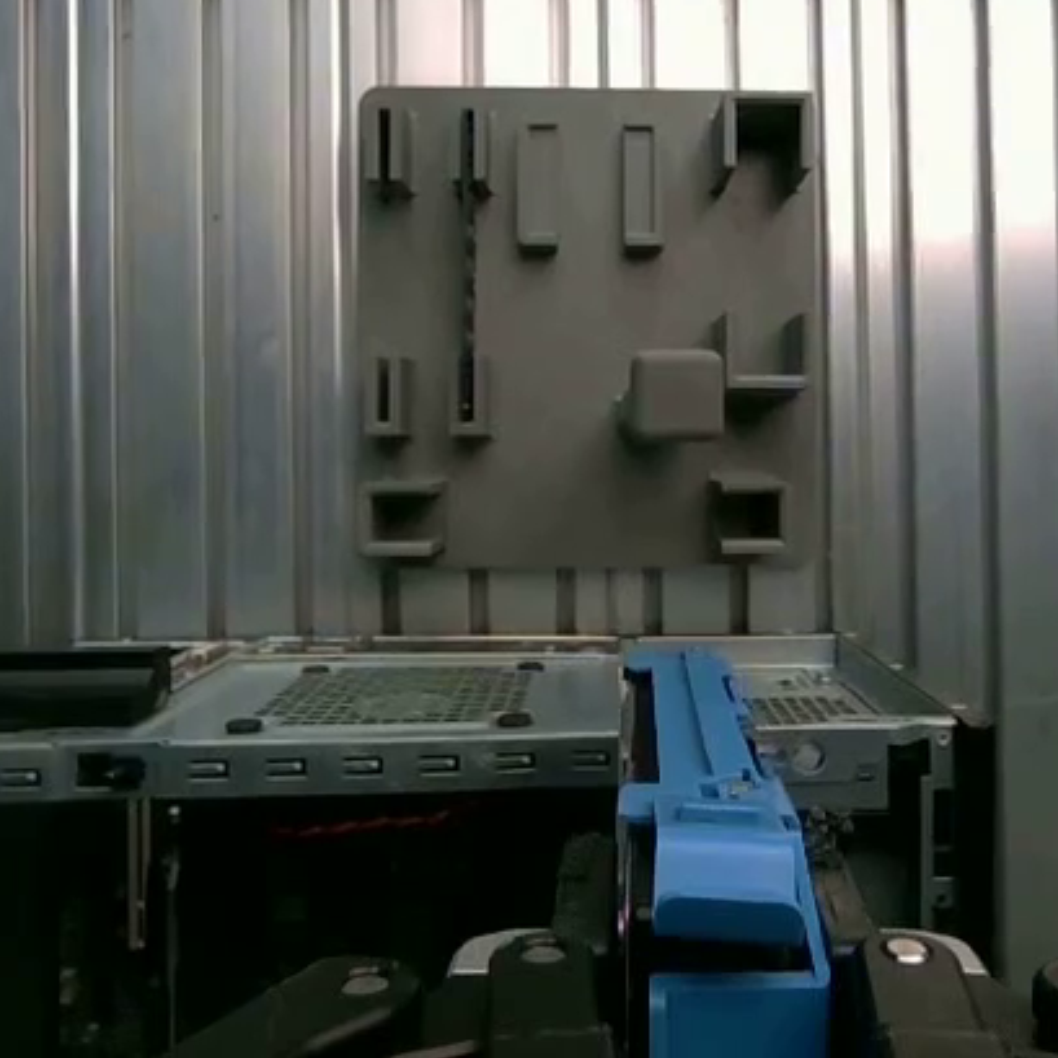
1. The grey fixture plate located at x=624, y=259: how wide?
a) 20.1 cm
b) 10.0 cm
a
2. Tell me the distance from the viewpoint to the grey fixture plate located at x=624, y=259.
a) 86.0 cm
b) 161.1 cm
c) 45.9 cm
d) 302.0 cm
c
